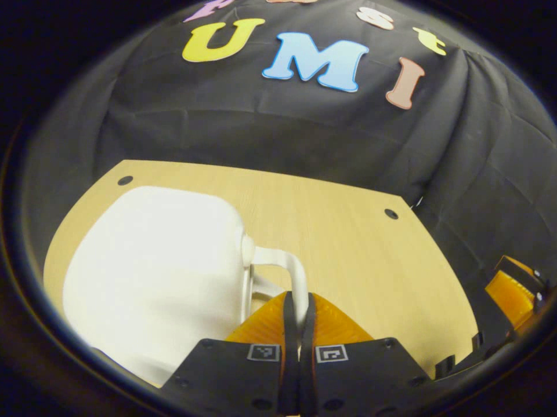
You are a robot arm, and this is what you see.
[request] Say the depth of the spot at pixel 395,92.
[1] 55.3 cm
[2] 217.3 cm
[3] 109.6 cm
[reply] [1] 55.3 cm
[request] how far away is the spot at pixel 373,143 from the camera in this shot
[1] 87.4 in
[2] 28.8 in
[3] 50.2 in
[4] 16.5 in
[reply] [2] 28.8 in
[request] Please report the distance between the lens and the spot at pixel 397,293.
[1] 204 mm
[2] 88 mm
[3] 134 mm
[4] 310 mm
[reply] [4] 310 mm
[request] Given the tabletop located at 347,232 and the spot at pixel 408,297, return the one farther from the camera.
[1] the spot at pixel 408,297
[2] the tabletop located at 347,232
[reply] [2] the tabletop located at 347,232
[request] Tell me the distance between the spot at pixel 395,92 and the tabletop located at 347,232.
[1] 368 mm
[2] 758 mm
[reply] [2] 758 mm
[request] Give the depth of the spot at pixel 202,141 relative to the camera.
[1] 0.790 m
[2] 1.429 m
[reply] [1] 0.790 m
